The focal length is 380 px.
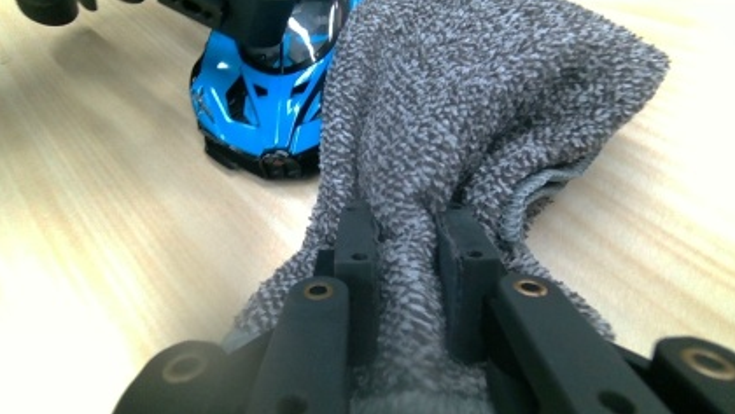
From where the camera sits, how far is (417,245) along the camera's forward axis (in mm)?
80

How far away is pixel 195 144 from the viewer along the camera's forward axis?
156mm

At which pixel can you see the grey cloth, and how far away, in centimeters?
(469, 110), 8.5 centimeters

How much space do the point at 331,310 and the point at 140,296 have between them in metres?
0.097

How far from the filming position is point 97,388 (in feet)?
0.374

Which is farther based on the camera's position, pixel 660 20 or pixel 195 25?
pixel 195 25

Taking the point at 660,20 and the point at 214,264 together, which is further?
the point at 660,20

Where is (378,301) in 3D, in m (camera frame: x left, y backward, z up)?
(-0.002, -0.073, -0.018)

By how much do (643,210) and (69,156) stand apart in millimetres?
221

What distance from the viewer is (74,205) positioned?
14.7 centimetres

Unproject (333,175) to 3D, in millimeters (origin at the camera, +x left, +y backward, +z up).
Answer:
(9, -96, 8)

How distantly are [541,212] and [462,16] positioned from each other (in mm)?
67

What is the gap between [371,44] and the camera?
100mm

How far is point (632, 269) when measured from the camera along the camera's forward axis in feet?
0.379

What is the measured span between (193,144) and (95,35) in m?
0.105

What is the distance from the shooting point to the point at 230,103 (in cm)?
13.7

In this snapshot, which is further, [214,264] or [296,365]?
[214,264]

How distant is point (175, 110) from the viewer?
16.6 centimetres
